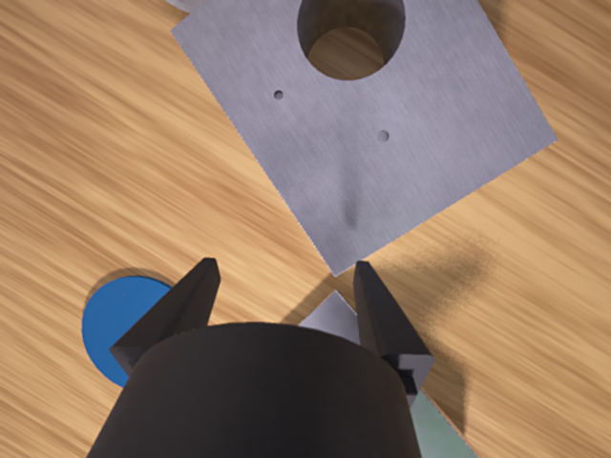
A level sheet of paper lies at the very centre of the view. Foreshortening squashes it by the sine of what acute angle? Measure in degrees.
81
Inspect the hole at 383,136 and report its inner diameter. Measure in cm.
0.6
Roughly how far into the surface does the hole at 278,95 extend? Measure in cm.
0.4
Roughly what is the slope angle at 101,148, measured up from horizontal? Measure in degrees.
0
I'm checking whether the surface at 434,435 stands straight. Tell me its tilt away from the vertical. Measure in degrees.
65
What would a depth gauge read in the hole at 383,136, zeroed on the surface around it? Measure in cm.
0.3
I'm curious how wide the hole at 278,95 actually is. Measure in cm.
0.5
